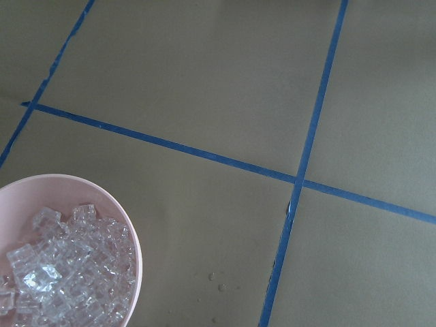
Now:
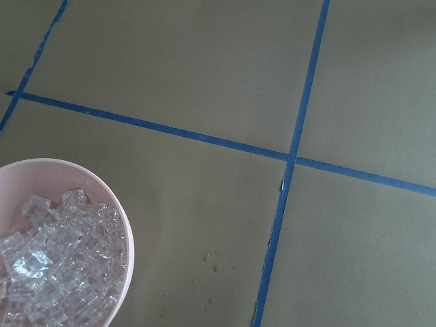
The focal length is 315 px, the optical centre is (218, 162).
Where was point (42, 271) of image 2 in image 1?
[51, 285]
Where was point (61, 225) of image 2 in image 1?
[71, 239]
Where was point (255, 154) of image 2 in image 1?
[263, 176]
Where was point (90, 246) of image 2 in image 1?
[98, 261]
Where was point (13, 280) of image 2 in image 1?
[21, 292]
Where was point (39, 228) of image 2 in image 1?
[49, 241]
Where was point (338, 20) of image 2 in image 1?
[349, 46]
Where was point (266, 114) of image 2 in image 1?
[275, 136]
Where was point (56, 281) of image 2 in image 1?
[64, 295]
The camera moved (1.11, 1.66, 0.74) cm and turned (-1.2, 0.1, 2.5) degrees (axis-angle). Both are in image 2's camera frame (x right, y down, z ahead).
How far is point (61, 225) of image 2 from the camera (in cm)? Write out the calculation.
Same point in image 1: (71, 239)
Lens distortion: small
Corrected for the turn = (71, 239) rotated by (1.2, -0.1, -2.5) degrees = (74, 238)
Parallax in x = 74 − 61 = 13 px
Pixels from centre = 74 − 218 = -144 px
Depth = (focal length × move right − pixels from centre × move ahead) / parallax = (315 × 1.11 − (-144) × 0.74) / 13 = (349.65 − (-106.56)) / 13 = 456.21 / 13 = 35.1 cm
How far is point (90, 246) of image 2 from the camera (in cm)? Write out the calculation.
Same point in image 1: (98, 261)
Lens distortion: small
Corrected for the turn = (98, 261) rotated by (1.2, -0.1, -2.5) degrees = (102, 259)
Parallax in y = 259 − 246 = 13 px
Pixels from centre = 259 − 162 = 97 px
Depth = (focal length × move down − pixels from centre × move ahead) / parallax = (315 × 1.66 − 97 × 0.74) / 13 = (522.9 − 71.78) / 13 = 451.12 / 13 = 34.7 cm
